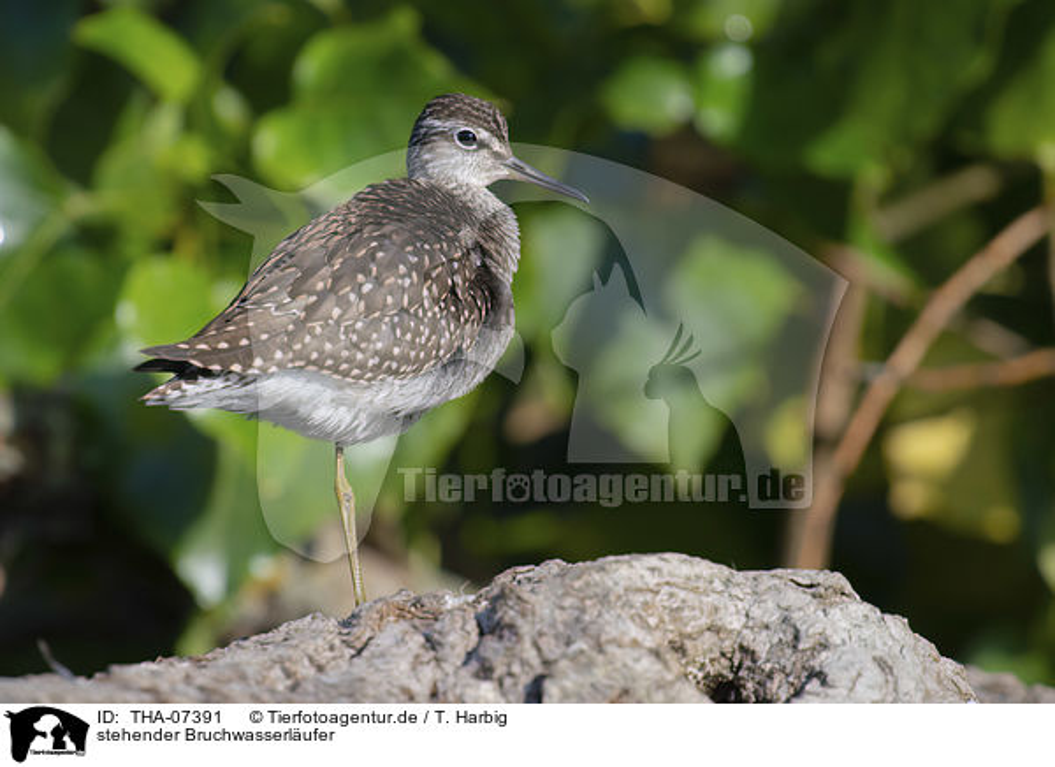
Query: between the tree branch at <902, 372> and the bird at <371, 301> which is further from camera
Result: Of the tree branch at <902, 372> and the bird at <371, 301>, the one farther from the camera is the tree branch.
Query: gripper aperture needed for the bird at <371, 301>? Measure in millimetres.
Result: To fit around the bird at <371, 301>, the fingers should spread 69 millimetres.
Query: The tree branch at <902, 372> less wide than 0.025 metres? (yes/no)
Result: Yes
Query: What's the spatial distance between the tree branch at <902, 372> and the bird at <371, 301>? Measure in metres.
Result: From the tree branch at <902, 372> to the bird at <371, 301> it is 0.327 metres.
